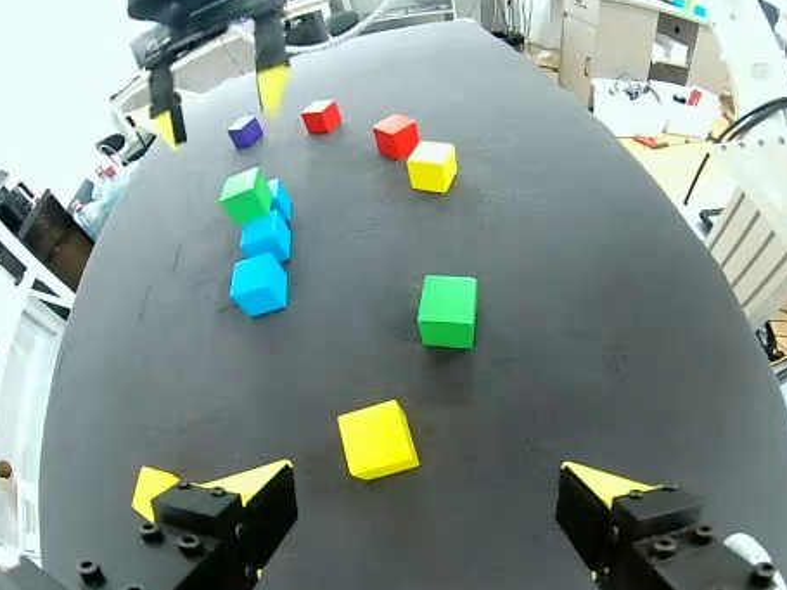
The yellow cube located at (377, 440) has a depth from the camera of 165 mm.
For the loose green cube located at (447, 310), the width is 31 mm.
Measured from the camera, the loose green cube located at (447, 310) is 193 mm away.
